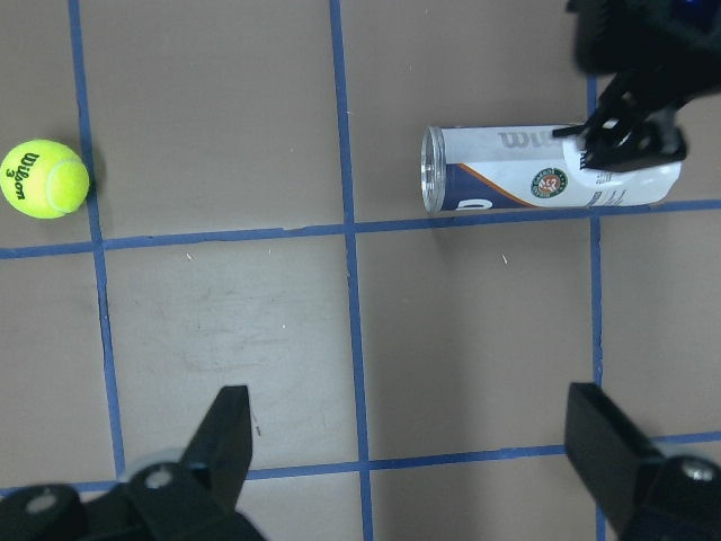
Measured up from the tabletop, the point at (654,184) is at 0.07 metres.
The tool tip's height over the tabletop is 0.35 metres.
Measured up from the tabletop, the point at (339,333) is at 0.00 metres.
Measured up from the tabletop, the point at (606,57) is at 0.19 metres.
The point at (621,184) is 0.07 metres above the tabletop.
